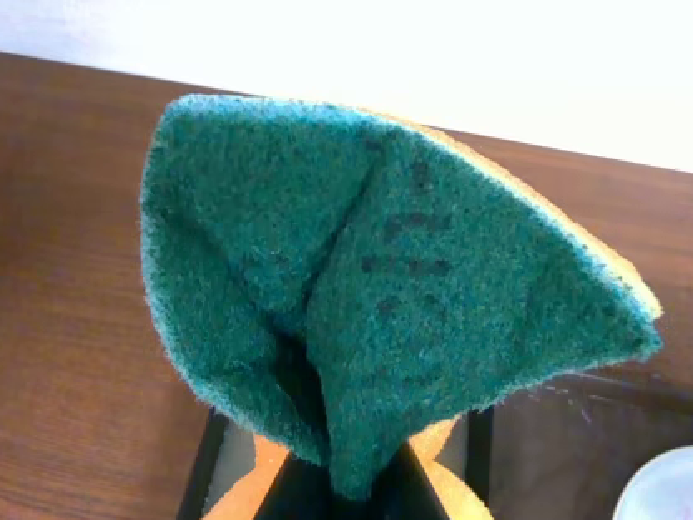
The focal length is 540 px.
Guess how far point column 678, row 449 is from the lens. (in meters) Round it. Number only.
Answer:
0.39
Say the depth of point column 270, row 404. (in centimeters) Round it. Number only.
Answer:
8
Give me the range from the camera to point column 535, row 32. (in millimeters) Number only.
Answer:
468
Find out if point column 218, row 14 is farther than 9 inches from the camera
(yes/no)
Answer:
yes
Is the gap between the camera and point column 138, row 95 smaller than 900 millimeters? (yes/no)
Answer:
yes
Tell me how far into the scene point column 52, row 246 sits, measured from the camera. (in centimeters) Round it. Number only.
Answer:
46
